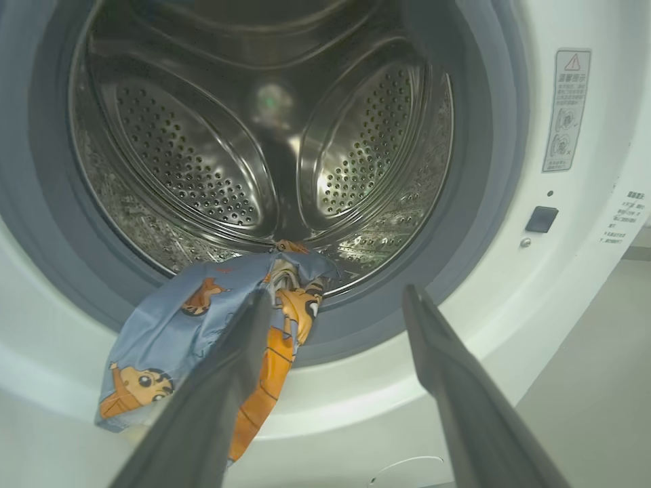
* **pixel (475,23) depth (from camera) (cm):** 17
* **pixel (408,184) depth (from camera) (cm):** 53
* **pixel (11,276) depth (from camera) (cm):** 21
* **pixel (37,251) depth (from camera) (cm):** 20
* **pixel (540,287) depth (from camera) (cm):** 28
